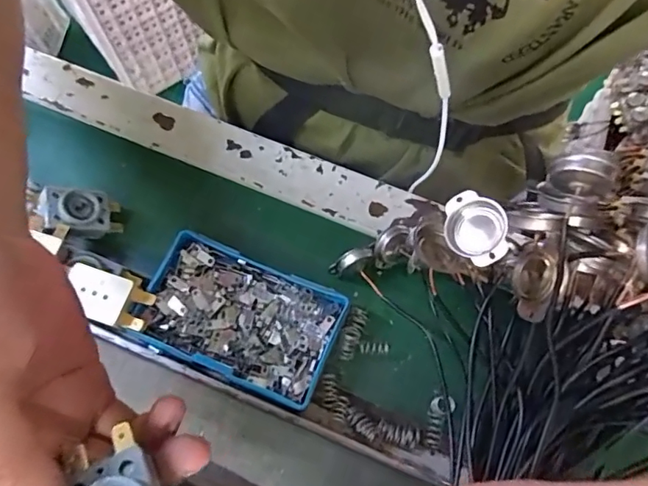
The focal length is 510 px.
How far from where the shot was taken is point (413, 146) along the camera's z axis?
0.367 m

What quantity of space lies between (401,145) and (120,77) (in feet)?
2.913

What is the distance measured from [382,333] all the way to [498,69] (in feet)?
0.556

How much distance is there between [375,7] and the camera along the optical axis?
0.270m

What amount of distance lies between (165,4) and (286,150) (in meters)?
0.816

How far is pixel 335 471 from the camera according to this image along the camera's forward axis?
0.868 feet

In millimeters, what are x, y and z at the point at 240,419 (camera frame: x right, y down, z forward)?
(-46, 98, 283)

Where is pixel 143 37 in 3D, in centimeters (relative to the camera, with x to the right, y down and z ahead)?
(-36.3, -41.5, 103.1)

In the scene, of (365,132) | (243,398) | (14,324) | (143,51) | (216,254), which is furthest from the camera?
(143,51)

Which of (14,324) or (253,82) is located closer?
(14,324)

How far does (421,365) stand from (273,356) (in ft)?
0.299

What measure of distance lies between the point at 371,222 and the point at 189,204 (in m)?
0.123

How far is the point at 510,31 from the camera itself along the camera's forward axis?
236 mm

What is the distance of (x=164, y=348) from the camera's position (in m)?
0.295

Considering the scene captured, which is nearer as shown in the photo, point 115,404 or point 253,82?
point 115,404

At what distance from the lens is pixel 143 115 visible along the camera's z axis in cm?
37.0

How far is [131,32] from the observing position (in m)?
1.005

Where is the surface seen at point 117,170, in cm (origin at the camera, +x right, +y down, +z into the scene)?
(-14.3, -5.0, 35.5)

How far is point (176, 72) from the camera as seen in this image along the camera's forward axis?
45.98 inches

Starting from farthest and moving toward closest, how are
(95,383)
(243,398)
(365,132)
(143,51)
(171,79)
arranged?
(171,79)
(143,51)
(365,132)
(243,398)
(95,383)

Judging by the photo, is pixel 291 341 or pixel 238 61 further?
pixel 238 61

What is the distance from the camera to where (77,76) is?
0.378 m

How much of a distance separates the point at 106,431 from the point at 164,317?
109 millimetres
